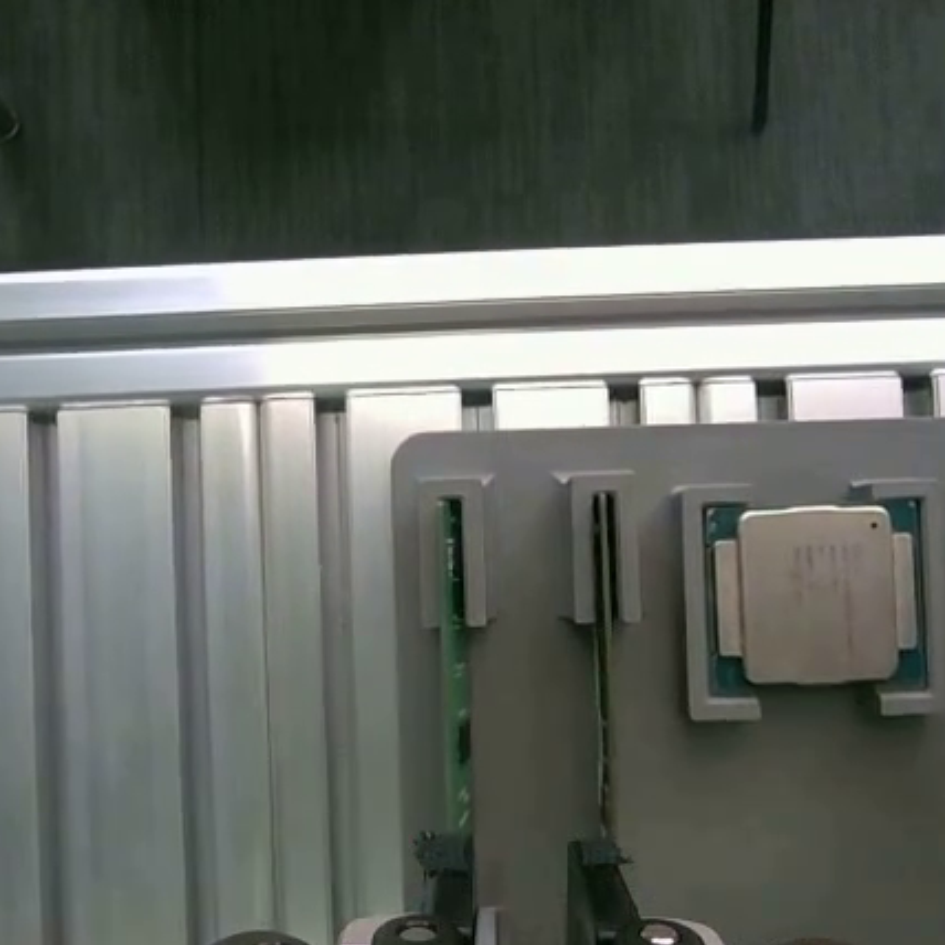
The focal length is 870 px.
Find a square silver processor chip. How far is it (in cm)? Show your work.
Location: (815, 564)
Endpoints: (814, 506), (822, 683)
Size in pixels = sqrt((822 - 814)**2 + (683 - 506)**2) = 177 px
Actual size ~ 4.3 cm
Distance = focal length * actual size / size in pixels = 870 * 4.3 / 177 = 21.1 cm
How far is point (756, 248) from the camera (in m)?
0.238
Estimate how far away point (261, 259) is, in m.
1.084
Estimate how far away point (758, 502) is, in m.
0.226
